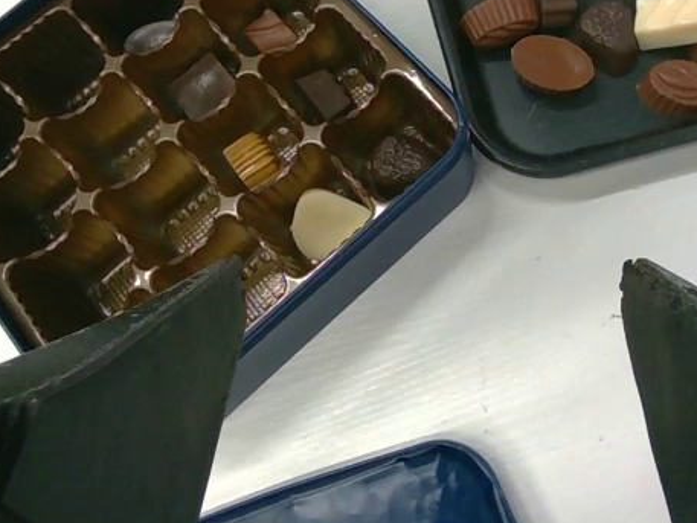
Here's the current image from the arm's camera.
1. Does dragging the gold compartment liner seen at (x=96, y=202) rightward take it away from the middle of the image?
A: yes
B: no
B
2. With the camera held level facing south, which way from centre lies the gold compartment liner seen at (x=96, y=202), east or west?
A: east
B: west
A
